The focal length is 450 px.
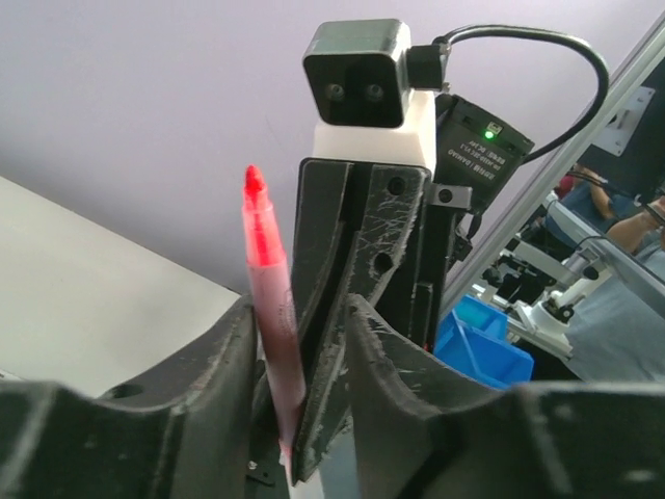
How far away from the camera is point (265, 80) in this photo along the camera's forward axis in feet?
2.38

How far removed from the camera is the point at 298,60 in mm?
712

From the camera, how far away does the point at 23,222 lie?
69.6cm

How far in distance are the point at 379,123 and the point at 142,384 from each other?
0.16 meters

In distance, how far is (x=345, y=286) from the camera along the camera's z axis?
0.575 feet

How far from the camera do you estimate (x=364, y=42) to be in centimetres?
18.3

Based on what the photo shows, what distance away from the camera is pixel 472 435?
4.4 centimetres

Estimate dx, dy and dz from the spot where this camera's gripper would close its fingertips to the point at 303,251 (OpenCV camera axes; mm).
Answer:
(-2, -18, 38)

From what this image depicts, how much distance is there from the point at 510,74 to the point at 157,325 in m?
0.67

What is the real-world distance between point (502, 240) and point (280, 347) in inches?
29.43

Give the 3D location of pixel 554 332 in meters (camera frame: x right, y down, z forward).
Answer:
(0.662, 0.248, 1.372)

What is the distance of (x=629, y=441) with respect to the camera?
0.108 feet

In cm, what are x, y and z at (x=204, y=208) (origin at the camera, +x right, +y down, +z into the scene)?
(-24.4, -7.7, 83.1)

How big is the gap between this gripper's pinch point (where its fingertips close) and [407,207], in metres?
0.06

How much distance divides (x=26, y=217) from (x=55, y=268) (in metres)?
0.14

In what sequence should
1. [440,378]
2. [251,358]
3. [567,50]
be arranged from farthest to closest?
[567,50] > [251,358] > [440,378]

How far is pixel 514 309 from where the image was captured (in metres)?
1.40

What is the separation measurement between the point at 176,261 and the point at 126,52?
0.39 m

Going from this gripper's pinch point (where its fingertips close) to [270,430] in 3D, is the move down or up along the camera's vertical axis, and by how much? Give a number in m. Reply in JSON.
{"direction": "down", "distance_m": 0.043}

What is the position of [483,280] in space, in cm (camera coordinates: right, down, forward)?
(45.4, 9.3, 137.7)

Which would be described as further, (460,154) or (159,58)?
(159,58)

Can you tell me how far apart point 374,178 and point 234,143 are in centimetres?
63.8

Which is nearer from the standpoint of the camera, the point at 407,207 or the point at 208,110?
the point at 407,207

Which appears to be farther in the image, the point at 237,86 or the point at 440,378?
the point at 237,86

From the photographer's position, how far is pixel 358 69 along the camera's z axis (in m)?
0.19

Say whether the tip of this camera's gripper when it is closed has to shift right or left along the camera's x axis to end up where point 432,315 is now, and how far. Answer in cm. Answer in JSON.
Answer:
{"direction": "right", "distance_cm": 5.6}

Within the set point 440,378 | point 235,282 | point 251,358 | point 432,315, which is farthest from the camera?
point 235,282
